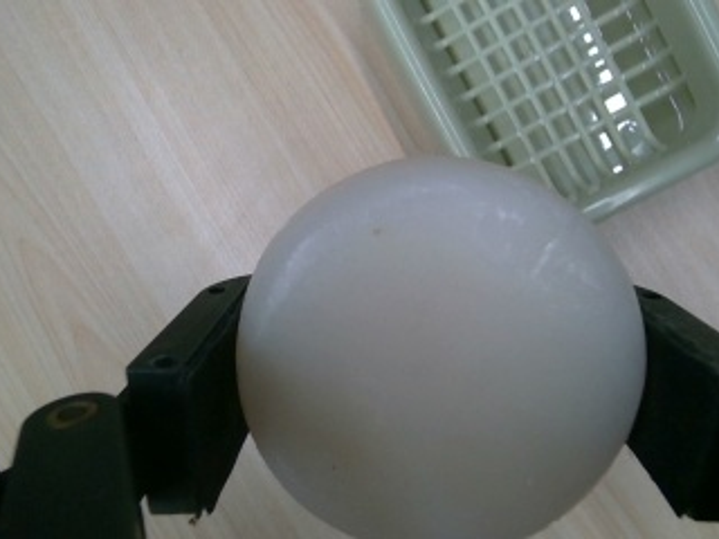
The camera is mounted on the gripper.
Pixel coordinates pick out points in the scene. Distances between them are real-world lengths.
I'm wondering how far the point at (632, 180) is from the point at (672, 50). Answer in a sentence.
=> The 3D distance between the point at (672, 50) and the point at (632, 180) comes to 0.045 m.
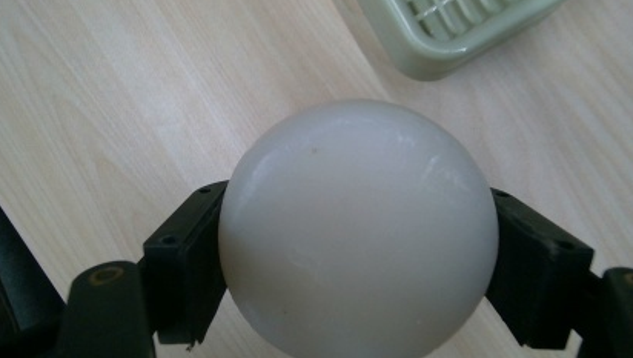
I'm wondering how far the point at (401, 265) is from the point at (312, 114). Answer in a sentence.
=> The 3D distance between the point at (312, 114) and the point at (401, 265) comes to 0.039 m.
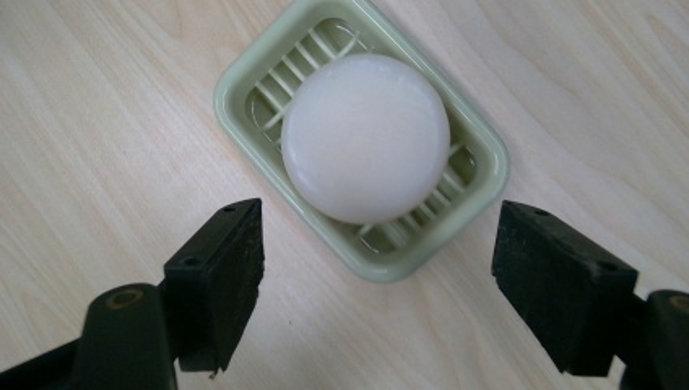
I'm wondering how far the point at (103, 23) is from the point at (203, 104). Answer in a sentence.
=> The 3D distance between the point at (203, 104) and the point at (103, 23) comes to 0.076 m.
